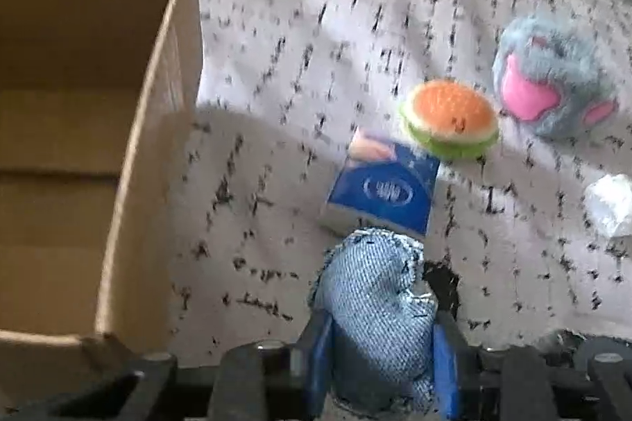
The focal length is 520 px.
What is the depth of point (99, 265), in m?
0.212
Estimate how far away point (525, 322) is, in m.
0.265
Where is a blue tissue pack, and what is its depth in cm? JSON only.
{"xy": [384, 186], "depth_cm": 26.0}
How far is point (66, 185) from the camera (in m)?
0.228
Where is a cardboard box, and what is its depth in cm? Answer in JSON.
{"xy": [14, 120], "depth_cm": 23.7}
